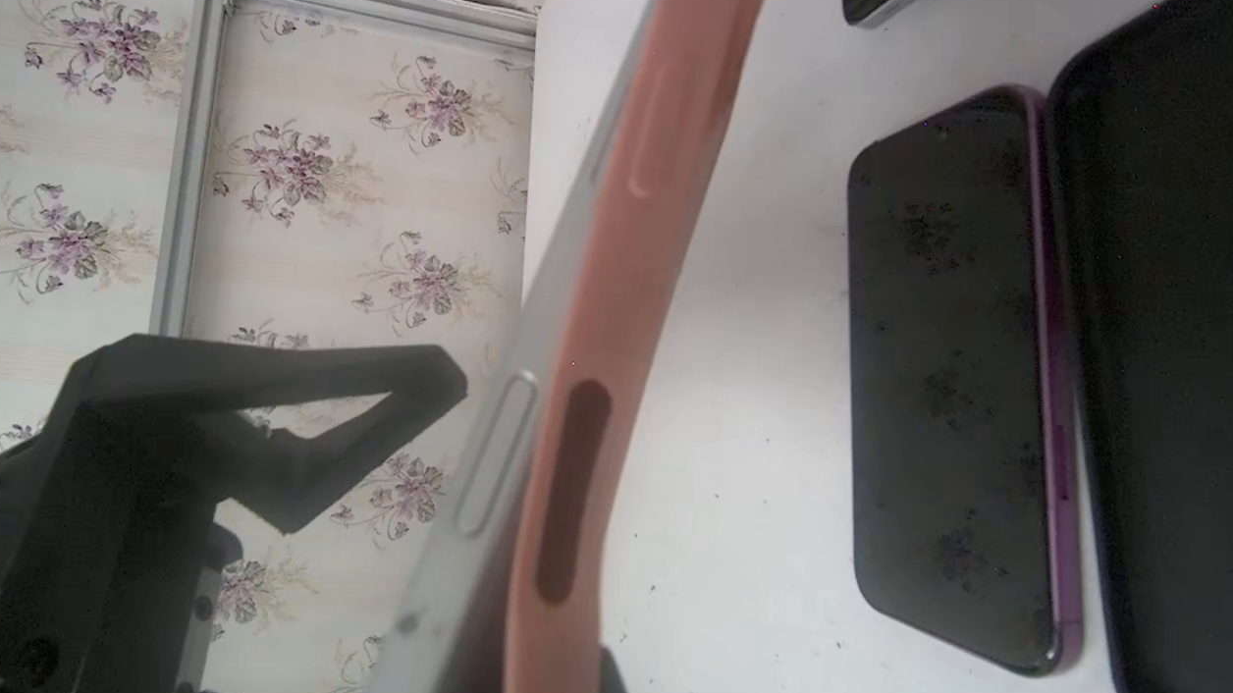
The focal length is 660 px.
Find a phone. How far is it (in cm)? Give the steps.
Position in the image: (957, 313)
Endpoints: (851, 386), (1066, 379)
Span in the image = √((1066 − 851)² + (386 − 379)²) = 215 px
Real span ≈ 6.7 cm
Depth = focal length × real span ÷ span in the image = 660 × 6.7 ÷ 215 = 20.6 cm
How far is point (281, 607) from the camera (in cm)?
73.1
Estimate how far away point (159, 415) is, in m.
0.14
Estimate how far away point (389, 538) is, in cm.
77.1
